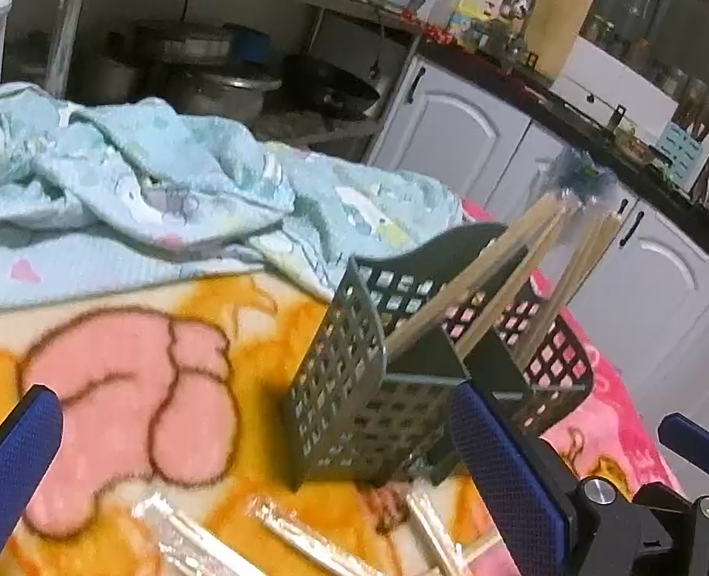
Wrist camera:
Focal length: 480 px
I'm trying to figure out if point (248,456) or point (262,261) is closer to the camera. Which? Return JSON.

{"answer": "point (248,456)"}

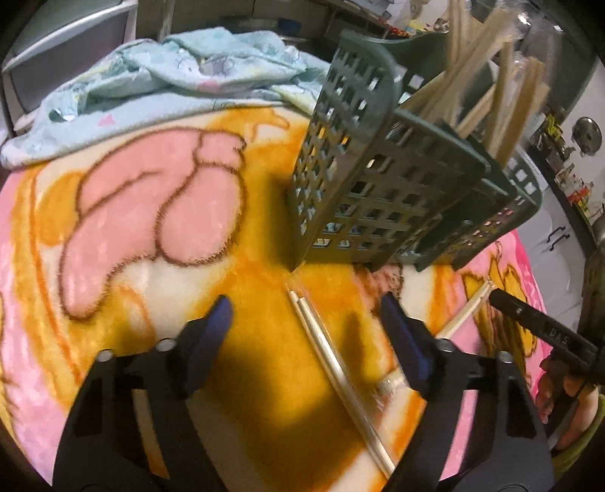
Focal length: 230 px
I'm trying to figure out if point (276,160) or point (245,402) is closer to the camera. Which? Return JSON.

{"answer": "point (245,402)"}

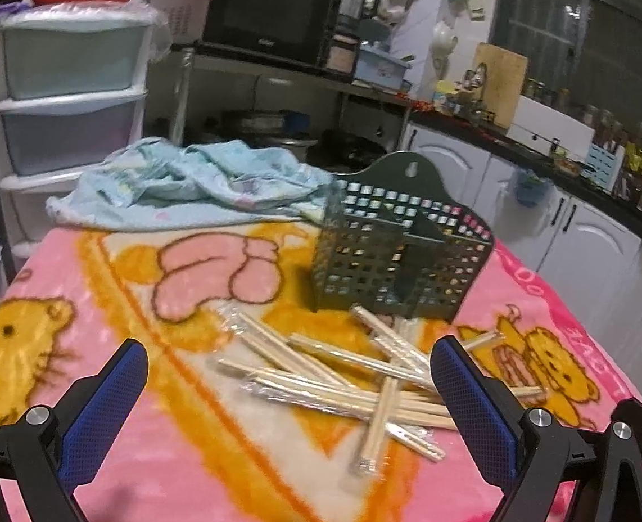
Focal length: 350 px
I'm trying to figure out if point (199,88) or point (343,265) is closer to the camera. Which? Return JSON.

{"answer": "point (343,265)"}

